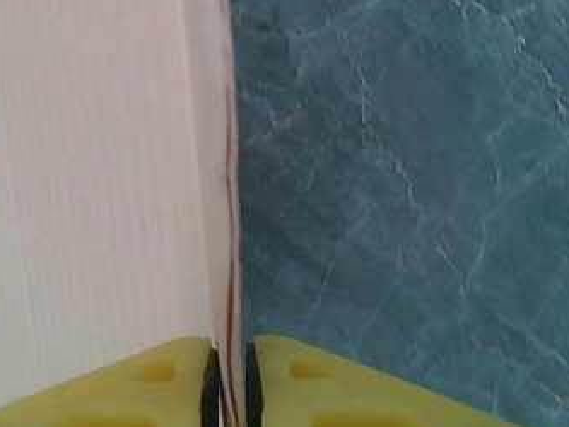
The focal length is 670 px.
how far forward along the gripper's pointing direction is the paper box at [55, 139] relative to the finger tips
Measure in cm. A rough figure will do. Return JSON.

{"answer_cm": 7}

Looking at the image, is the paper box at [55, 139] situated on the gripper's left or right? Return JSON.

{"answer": "left"}

